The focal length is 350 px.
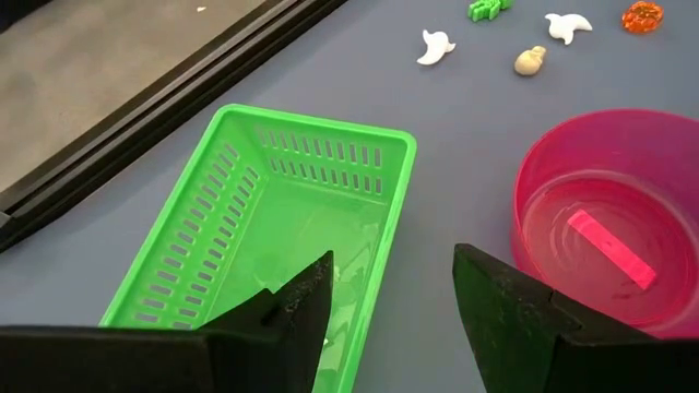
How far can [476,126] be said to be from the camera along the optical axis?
9.41 inches

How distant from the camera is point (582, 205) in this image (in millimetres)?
202

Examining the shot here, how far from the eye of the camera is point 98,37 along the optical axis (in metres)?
1.666

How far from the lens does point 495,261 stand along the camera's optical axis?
89 millimetres

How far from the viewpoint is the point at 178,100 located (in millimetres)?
269

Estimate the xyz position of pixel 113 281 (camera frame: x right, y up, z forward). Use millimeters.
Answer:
(-155, -52, 227)

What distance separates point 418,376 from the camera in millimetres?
181

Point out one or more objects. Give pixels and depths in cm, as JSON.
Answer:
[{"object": "pink bowl", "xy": [612, 234], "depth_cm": 19.3}, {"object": "green tray", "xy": [274, 219], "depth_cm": 22.7}]

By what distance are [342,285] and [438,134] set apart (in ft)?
0.391

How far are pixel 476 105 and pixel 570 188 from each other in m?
0.083

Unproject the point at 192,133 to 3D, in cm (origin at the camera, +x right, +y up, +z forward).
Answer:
(-12.3, 5.1, 27.1)

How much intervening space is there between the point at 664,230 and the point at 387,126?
0.171m

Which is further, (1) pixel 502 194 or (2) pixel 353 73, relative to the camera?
(2) pixel 353 73

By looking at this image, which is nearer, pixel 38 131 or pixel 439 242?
pixel 439 242

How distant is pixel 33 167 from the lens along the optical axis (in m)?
1.366

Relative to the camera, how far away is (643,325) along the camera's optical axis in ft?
0.565

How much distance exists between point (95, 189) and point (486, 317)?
0.943 feet

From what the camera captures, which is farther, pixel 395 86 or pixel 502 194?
pixel 395 86
